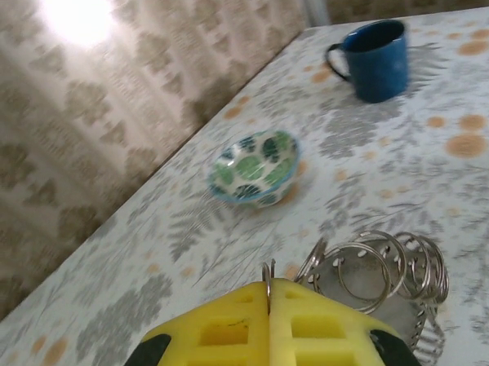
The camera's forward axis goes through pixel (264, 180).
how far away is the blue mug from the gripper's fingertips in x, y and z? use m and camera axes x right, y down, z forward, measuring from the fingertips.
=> (0.141, -0.194, 0.325)
